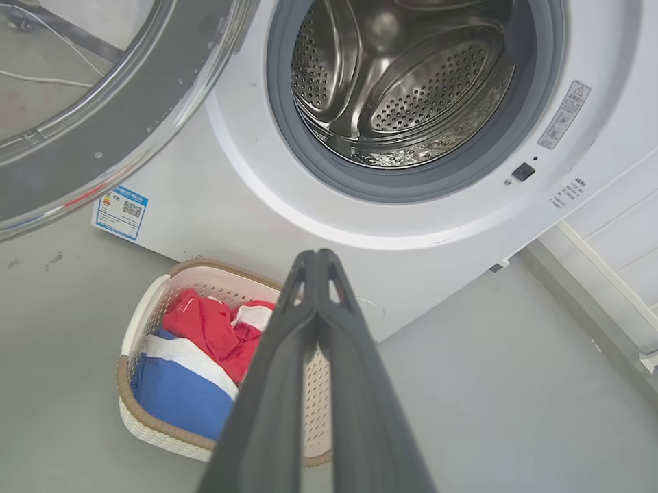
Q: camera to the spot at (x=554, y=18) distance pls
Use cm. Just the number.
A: 33.0
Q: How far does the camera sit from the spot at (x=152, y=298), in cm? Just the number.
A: 40.6
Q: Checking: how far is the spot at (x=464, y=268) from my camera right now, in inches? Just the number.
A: 22.2
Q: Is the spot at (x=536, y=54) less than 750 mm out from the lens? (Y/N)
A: Y
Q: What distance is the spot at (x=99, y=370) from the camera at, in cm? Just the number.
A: 46.7
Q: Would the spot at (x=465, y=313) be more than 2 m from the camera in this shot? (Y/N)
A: N
